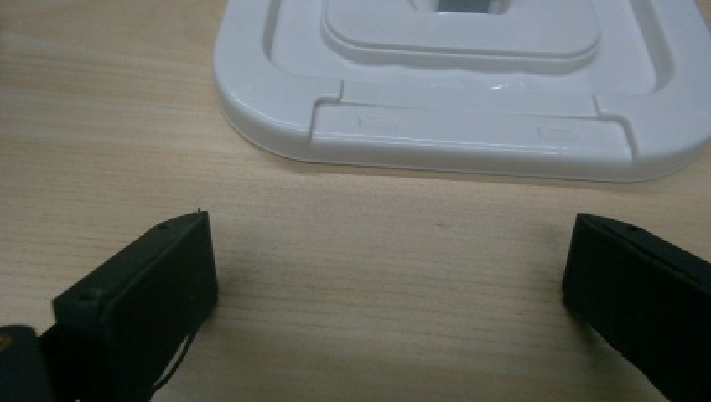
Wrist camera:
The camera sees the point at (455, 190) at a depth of 0.109 meters.
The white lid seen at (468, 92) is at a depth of 0.116 meters.
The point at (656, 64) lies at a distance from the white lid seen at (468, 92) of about 0.067 meters.
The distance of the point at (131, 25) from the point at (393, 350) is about 0.156 meters.
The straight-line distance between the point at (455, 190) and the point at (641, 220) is 0.054 meters.
